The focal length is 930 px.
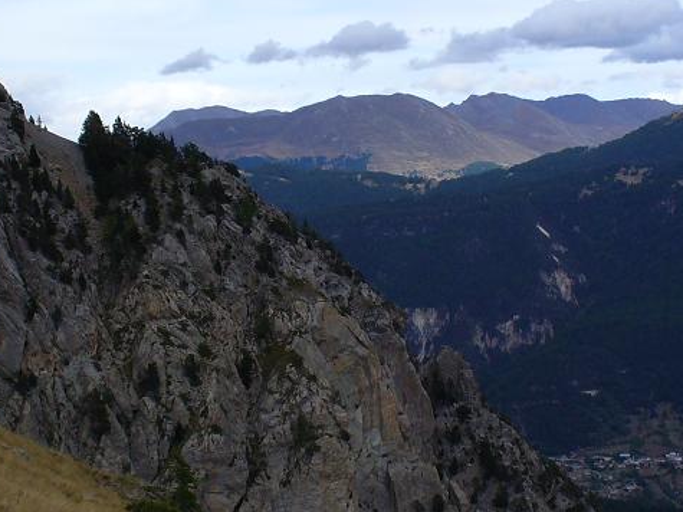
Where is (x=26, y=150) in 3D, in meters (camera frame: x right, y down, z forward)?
(-26.57, -8.91, 76.76)

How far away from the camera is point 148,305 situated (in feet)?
235

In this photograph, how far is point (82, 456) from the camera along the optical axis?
61.3 meters

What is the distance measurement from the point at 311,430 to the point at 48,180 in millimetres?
29526

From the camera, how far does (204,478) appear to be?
6634 centimetres

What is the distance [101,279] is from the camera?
7397 cm

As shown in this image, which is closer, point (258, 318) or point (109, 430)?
point (109, 430)

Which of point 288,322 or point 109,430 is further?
point 288,322

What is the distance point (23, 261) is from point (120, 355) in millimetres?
9980

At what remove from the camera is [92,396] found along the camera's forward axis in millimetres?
63817

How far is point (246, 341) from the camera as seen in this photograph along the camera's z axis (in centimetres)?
7699

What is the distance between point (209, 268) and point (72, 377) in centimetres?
1803

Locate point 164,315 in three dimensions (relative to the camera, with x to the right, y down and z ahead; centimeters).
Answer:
(-1387, 463, 7213)

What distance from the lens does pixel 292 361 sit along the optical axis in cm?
7641

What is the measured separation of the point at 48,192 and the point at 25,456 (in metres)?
47.4

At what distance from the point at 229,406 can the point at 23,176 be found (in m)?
24.8

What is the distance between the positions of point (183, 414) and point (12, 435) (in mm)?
32416

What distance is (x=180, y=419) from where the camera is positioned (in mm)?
67461

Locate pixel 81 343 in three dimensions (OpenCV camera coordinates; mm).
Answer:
(-18842, 6256, 66543)

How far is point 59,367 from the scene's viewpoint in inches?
2515
